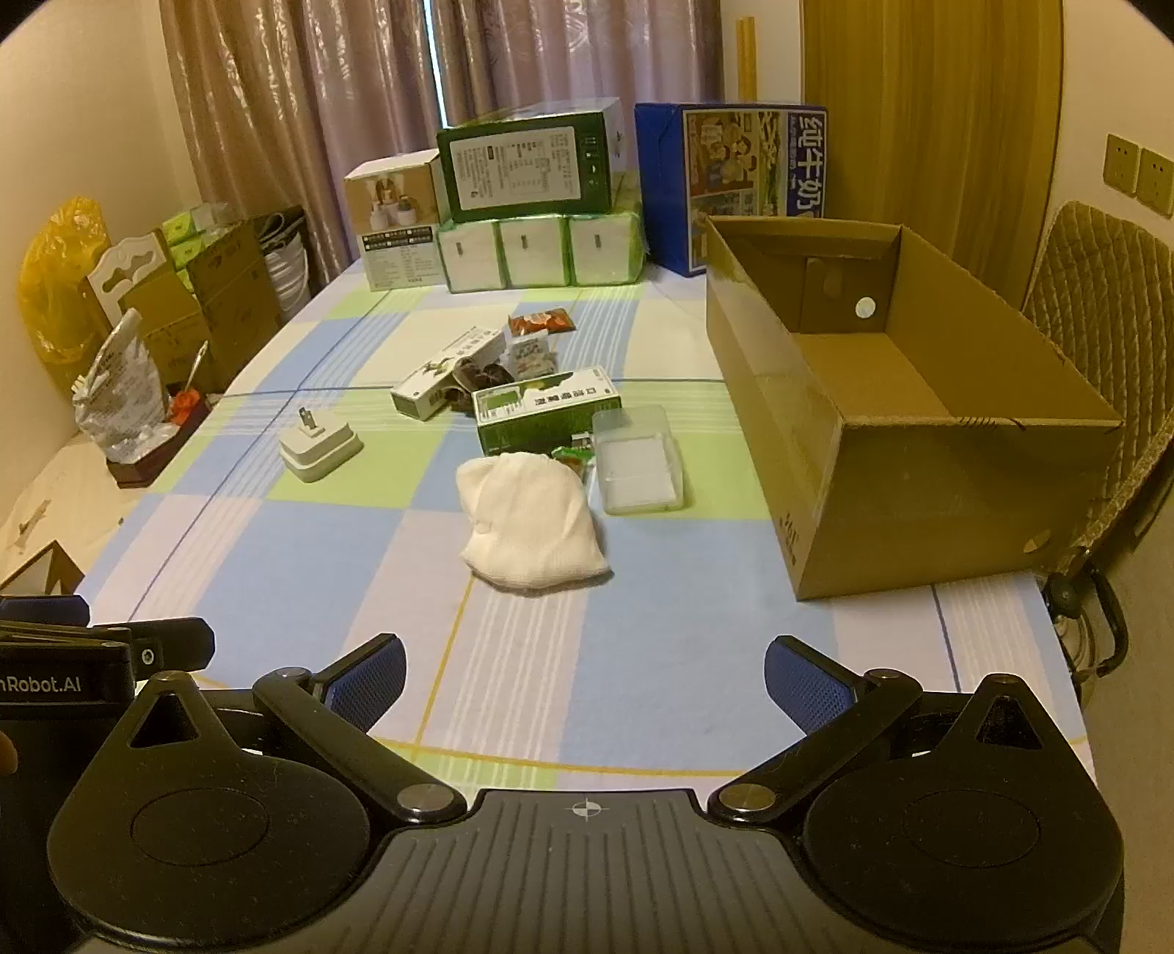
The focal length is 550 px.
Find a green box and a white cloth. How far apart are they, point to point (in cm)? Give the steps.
Green box: pixel (536, 415), depth ≈ 42.0 cm
White cloth: pixel (527, 508), depth ≈ 32.9 cm
Offset across the image ≈ 7.1 cm
Depth offset = 42.0 - 32.9 = 9.1 cm
Straight-line distance = sqrt(offset across the image^2 + depth offset^2) = sqrt(7.1^2 + 9.1^2) = 11.5 cm
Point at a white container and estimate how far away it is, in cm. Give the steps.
Position in the image: (637, 461)
Opposite edges: (596, 463), (678, 455)
Size in the image = sqrt((678 - 596)^2 + (463 - 455)^2) = 82 px
True size ≈ 6.3 cm
Depth = focal length * true size / size in the image = 550 * 6.3 / 82 = 42.3 cm
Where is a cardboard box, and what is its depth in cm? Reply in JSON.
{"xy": [923, 439], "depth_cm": 22.0}
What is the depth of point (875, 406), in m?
0.436
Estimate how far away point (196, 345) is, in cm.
106.7
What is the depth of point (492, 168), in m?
0.556
